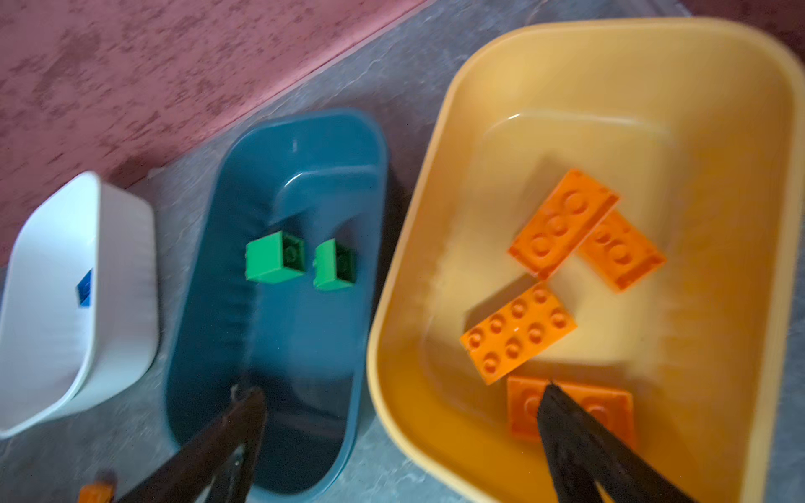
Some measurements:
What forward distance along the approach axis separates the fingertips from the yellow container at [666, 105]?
About 5.2 inches, forward only.
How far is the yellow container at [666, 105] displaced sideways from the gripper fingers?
Around 6.8 inches right.
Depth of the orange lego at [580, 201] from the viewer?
6.9 inches or so.
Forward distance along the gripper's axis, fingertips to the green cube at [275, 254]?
Estimated 6.0 inches.
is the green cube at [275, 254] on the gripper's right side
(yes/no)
no
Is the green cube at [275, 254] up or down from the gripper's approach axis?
Move the gripper down.
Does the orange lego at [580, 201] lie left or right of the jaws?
Right.
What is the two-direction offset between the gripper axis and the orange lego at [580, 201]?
Move 4.6 inches right and 1.2 inches up.
